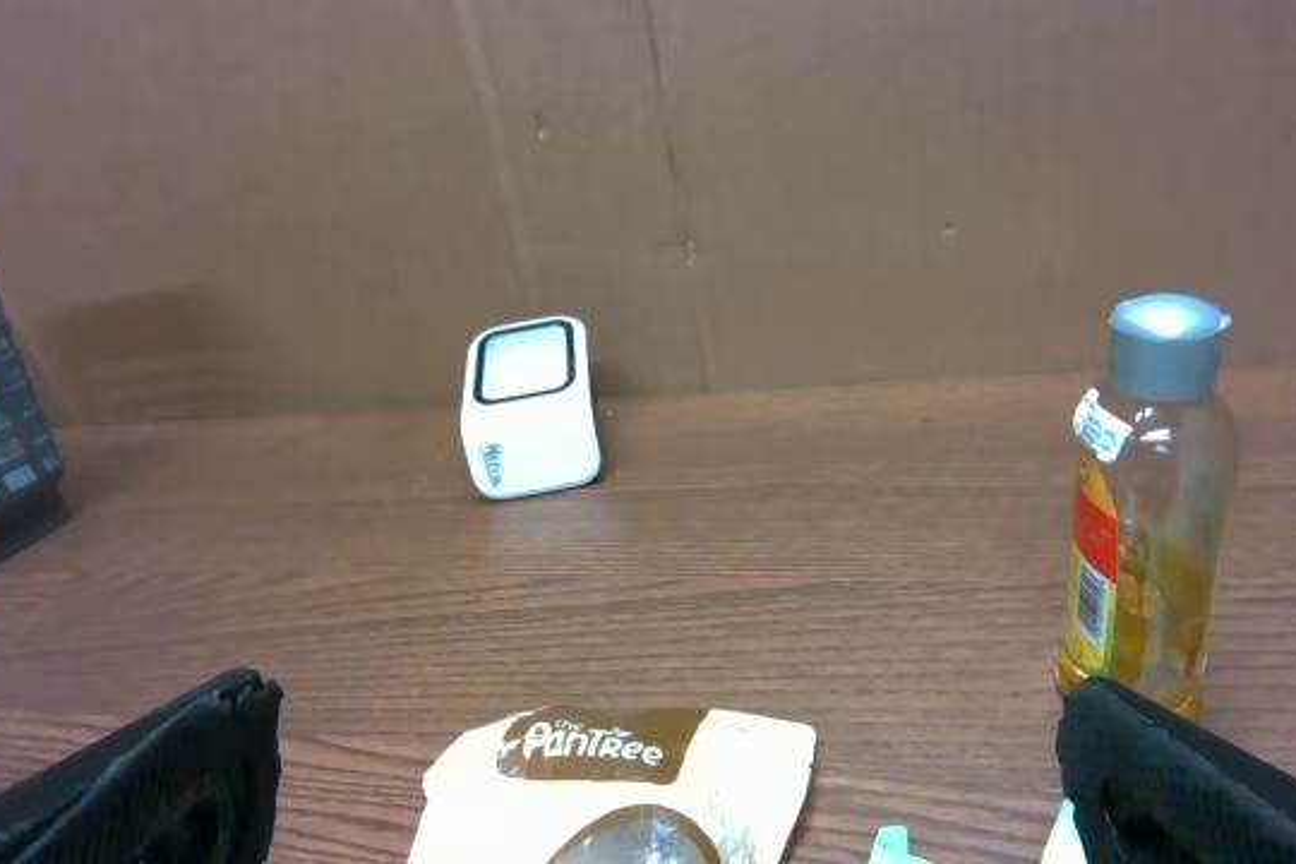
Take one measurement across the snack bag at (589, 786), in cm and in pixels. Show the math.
Physical size ~ 14.5 cm
Edges: (423, 786), (807, 786)
Size in pixels = 807 - 423 = 384 px
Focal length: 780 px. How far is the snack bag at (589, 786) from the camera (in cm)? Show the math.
Distance from the camera = focal length * physical size / size in pixels = 780 * 14.5 / 384 = 29.5 cm
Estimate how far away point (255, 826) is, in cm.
9.0
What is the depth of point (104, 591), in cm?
51.4
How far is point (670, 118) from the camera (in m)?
0.567
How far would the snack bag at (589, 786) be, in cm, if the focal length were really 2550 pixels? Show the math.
Distance from the camera = focal length * physical size / size in pixels = 2550 * 14.5 / 384 = 96.3 cm
